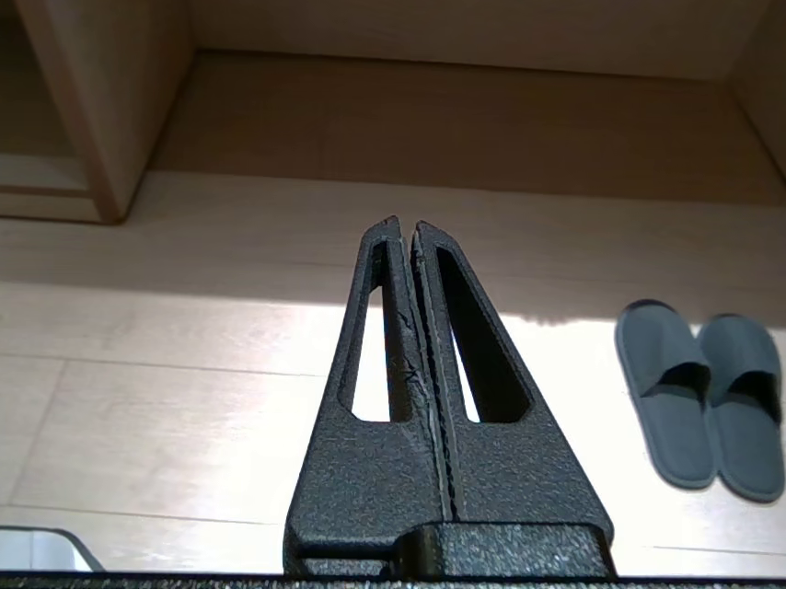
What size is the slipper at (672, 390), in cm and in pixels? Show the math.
Real span ~ 26.1 cm
Endpoints: (644, 300), (702, 487)
Span in pixels = sqrt((702 - 644)**2 + (487 - 300)**2) = 196 px
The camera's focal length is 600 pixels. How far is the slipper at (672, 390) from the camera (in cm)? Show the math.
Depth = focal length * real span / span in pixels = 600 * 26.1 / 196 = 79.9 cm
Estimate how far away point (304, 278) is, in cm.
91.7
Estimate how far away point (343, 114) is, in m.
1.18
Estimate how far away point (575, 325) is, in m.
0.88
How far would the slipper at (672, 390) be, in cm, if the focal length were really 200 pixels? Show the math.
Depth = focal length * real span / span in pixels = 200 * 26.1 / 196 = 26.6 cm
